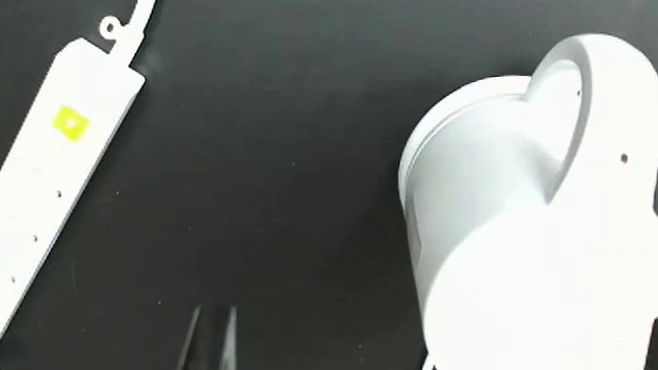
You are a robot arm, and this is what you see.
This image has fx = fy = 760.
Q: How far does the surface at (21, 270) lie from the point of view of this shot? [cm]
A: 53.8
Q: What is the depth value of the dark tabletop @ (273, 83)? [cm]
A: 49.8
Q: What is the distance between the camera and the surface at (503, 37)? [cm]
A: 48.0
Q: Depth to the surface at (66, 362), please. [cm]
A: 59.8
